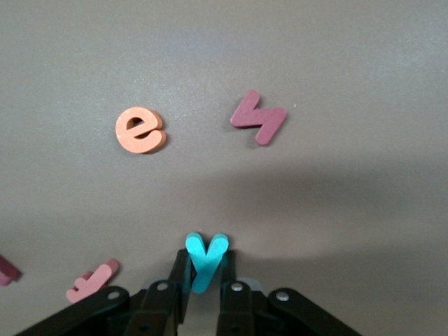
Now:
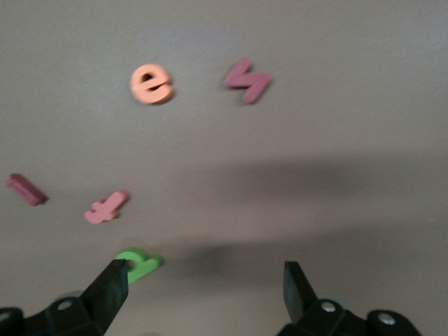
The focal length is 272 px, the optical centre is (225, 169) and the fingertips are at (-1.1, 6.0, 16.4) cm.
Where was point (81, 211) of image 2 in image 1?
[63, 289]
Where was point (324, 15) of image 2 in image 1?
[347, 31]
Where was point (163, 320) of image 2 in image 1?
out of view
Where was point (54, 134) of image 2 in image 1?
[29, 196]
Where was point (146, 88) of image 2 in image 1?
[135, 135]
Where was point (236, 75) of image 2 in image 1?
[244, 112]
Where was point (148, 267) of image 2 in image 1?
out of view
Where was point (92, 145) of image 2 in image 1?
[74, 206]
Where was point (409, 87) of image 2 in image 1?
out of view
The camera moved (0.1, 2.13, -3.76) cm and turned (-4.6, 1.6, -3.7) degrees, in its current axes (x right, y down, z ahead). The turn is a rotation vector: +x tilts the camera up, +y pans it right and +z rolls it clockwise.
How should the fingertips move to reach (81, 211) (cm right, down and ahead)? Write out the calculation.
In image 1: (63, 289)
Lens distortion: small
Corrected for the turn = (63, 289) rotated by (4.6, -1.6, 3.7) degrees = (51, 255)
Parallax in y = 255 - 211 = 44 px
Pixels from centre = 255 - 169 = 86 px
Depth = (focal length · move down - pixels from centre · move ahead) / parallax = (272 · 2.13 - 86 · (-3.76)) / 44 = (579.36 - (-323.36)) / 44 = 902.72 / 44 = 20.5 cm
Right of the camera ≈ -11.0 cm
Down from the camera ≈ 3.2 cm
From the fingertips = (right, down, depth) - fingertips = (-11.0, 3.2, 20.5) - (-1.1, 6.0, 16.4) = (-9.9, -2.8, 4.1) cm
Between the fingers? no
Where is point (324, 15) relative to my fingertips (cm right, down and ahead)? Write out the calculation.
In image 1: (347, 31)
Lens distortion: small
Corrected for the turn = (347, 31) rotated by (4.6, -1.6, 3.7) degrees = (353, 13)
Parallax in x = 353 - 324 = 29 px
Pixels from centre = 353 - 225 = 128 px
Depth = (focal length · move right - pixels from centre · move ahead) / parallax = (272 · 0.1 - 128 · (-3.76)) / 29 = (27.2 - (-481.28)) / 29 = 508.48 / 29 = 17.5 cm
Right of the camera = (x - centre x) · depth / focal length = (324 - 225) · 17.5 / 272 = 6.4 cm
Down from the camera = (y - centre y) · depth / focal length = (15 - 169) · 17.5 / 272 = -9.9 cm
From the fingertips = (right, down, depth) - fingertips = (6.4, -9.9, 17.5) - (-1.1, 6.0, 16.4) = (7.5, -15.9, 1.1) cm
Between the fingers? no
